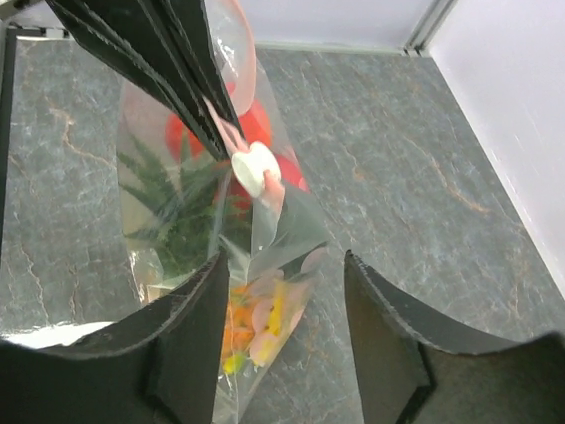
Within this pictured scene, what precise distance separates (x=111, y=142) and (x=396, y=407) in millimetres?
497

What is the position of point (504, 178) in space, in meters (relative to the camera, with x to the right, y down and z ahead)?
(0.375, -0.057, 0.646)

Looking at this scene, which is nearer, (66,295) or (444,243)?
(66,295)

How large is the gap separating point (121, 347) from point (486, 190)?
66.5 cm

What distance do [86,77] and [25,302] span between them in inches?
12.15

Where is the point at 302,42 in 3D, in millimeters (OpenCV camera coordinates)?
(37, -315, 722)

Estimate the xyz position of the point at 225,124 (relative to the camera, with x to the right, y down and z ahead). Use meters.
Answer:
(-0.022, -0.033, 0.149)

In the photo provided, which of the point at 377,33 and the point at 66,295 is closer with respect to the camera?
the point at 66,295

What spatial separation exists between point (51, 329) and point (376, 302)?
387 millimetres

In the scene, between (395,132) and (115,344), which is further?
(395,132)

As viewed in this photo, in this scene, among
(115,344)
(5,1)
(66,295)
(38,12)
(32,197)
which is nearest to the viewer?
(115,344)

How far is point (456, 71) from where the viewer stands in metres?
0.734

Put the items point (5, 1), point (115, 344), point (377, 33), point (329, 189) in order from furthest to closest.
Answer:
1. point (377, 33)
2. point (329, 189)
3. point (5, 1)
4. point (115, 344)

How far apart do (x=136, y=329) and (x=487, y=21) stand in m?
0.781

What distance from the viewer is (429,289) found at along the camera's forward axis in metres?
0.510

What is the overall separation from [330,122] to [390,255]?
0.228 meters

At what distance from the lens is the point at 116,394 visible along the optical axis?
54 mm

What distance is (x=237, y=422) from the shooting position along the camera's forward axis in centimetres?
35.0

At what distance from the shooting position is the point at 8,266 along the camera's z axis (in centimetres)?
39.7

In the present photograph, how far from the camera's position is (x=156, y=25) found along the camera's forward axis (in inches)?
4.73

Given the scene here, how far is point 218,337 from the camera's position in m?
0.124

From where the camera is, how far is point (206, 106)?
144 millimetres

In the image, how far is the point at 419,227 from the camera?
1.817 feet
